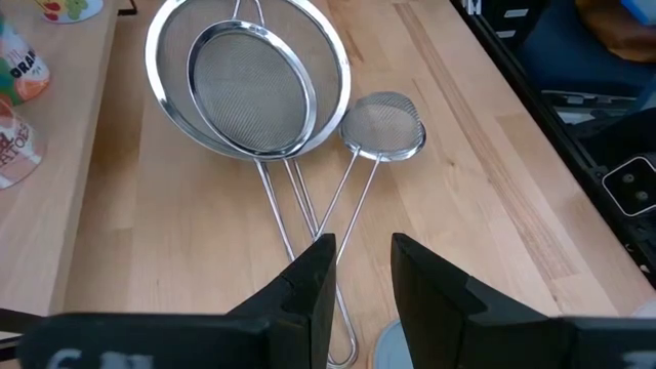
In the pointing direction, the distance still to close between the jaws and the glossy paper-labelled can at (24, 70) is 18.7cm.
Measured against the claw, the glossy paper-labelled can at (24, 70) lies left.
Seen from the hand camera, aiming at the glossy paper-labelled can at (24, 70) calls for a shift up.
